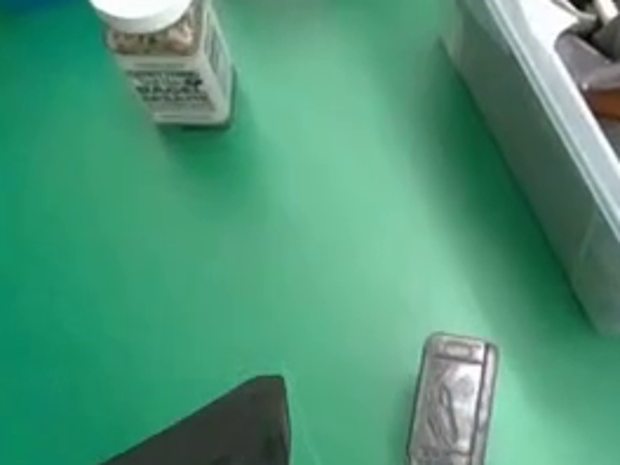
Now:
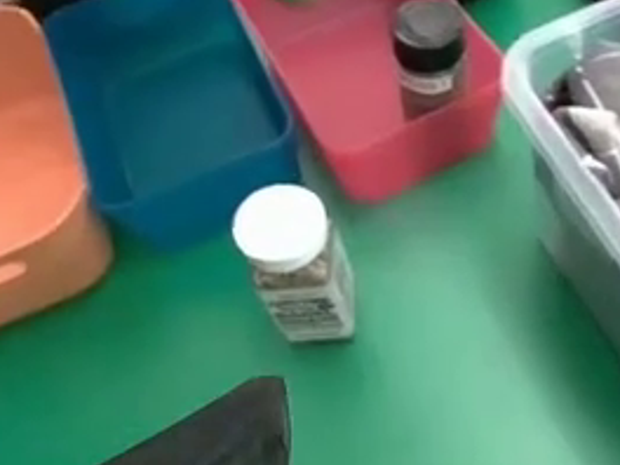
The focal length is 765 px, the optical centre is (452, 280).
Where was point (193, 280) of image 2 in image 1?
[48, 46]
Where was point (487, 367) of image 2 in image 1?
[371, 165]
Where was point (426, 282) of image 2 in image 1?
[312, 71]
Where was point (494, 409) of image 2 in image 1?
[375, 209]
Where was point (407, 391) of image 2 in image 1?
[284, 184]
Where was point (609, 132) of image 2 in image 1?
out of view
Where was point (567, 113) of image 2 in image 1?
out of view
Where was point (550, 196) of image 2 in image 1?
out of view
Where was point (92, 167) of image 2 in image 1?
out of view
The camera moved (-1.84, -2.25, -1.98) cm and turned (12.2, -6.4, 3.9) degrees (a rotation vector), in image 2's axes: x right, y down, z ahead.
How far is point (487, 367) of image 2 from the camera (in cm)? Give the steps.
Same point in image 1: (371, 165)
Lens distortion: small
Corrected for the turn = (371, 165) rotated by (-12.2, 6.4, -3.9) degrees = (455, 332)
Disparity in y = 332 - 367 = -35 px
Pixels from centre = 332 - 280 = 52 px
Depth = (focal length × move down - pixels from centre × move ahead) / disparity = (765 × (-2.25) - 52 × (-1.98)) / (-35) = (-1721.25 - (-102.96)) / (-35) = -1618.29 / (-35) = 46.2 cm
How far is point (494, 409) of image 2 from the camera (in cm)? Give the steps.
Same point in image 1: (375, 209)
Lens distortion: small
Corrected for the turn = (375, 209) rotated by (-12.2, 6.4, -3.9) degrees = (462, 375)
Disparity in y = 375 - 409 = -34 px
Pixels from centre = 375 - 280 = 95 px
Depth = (focal length × move down - pixels from centre × move ahead) / disparity = (765 × (-2.25) - 95 × (-1.98)) / (-34) = (-1721.25 - (-188.1)) / (-34) = -1533.15 / (-34) = 45.1 cm
